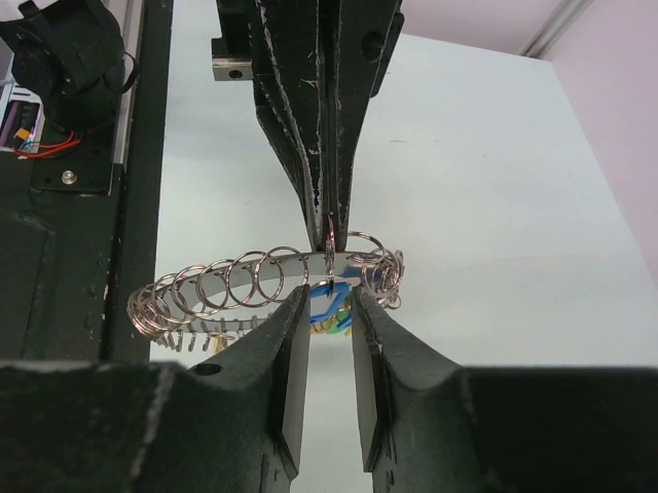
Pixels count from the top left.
- I want to know how far the surface at (x=80, y=38) is from the camera.
- 14 inches
- Need depth of the surface at (x=494, y=287) from the camera.
- 21 inches
- which is nearer, the surface at (x=581, y=288) or the surface at (x=114, y=463)
- the surface at (x=114, y=463)
- From the camera, how far is the surface at (x=640, y=220)?
- 25 inches
- What's the depth to the surface at (x=111, y=231)?
- 16 inches
- what depth is the surface at (x=113, y=26) at
- 15 inches
- Length of the straight line joining the surface at (x=494, y=287) and the surface at (x=80, y=38)?
- 20 inches
